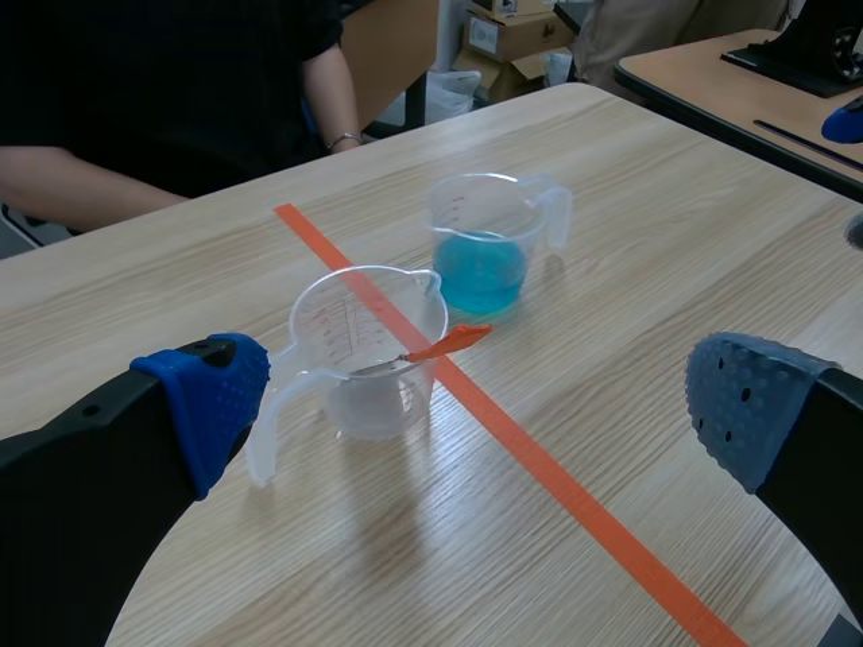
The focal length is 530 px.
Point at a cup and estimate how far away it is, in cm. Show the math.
Location: (490, 216)
Edges: (501, 175), (501, 307)
Size in pixels = 307 - 175 = 132 px
Actual size ≈ 10.8 cm
Distance from the camera = focal length × actual size / size in pixels = 530 × 10.8 / 132 = 43.4 cm
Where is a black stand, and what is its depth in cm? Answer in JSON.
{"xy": [813, 59], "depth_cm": 90.6}
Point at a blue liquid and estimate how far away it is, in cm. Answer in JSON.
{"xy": [483, 272], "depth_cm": 40.8}
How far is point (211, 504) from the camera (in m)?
0.321
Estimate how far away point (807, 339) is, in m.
0.446
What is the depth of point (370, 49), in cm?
111.4
